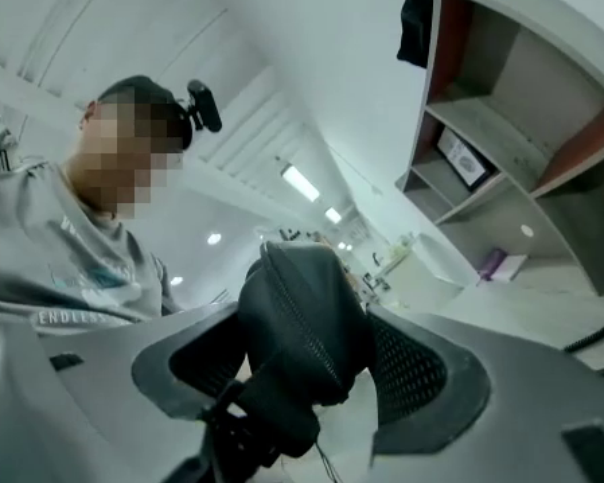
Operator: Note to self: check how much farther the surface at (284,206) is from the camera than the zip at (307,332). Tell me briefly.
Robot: Roughly 344.5 centimeters.
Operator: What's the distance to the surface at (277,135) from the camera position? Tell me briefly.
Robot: 226.5 centimeters, roughly.
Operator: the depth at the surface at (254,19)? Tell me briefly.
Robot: Roughly 74.5 centimeters.
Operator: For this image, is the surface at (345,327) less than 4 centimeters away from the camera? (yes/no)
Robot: No
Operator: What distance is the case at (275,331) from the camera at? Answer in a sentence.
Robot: It's 9.4 centimeters away.
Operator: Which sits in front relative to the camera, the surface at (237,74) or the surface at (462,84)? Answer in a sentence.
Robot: Pretty sure it's the surface at (462,84).
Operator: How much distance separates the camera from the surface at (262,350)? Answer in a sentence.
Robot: The camera is 9.6 centimeters from the surface at (262,350).
